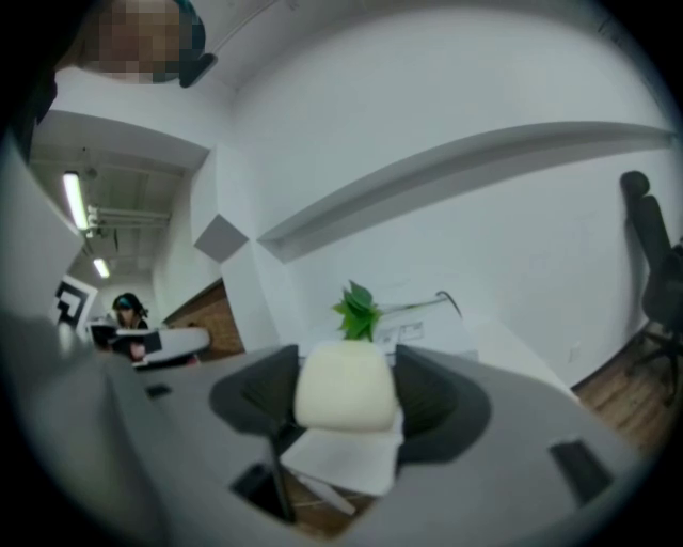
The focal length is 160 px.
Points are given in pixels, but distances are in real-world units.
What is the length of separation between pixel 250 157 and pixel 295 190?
469 mm

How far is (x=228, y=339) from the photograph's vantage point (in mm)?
1306

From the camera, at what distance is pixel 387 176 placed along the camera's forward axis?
0.569 m

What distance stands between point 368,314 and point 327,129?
72.3 centimetres

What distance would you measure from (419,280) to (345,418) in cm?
64.5

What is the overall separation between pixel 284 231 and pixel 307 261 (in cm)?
20.2

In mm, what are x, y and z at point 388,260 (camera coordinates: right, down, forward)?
(193, -37, 672)

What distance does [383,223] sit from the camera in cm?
67.1

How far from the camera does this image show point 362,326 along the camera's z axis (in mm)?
308

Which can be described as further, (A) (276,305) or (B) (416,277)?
(A) (276,305)

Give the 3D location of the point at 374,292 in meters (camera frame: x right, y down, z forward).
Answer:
(0.135, 0.105, 0.706)

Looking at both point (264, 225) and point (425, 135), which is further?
point (264, 225)

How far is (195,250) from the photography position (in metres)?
1.217

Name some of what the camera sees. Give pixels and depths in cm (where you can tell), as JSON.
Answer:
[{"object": "food", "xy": [344, 388]}, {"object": "plant", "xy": [354, 311], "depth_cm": 35.6}]

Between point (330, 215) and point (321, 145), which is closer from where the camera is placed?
point (321, 145)

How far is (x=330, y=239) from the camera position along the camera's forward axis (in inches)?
30.66

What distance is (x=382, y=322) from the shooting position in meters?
0.378

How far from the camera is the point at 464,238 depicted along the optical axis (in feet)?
1.781
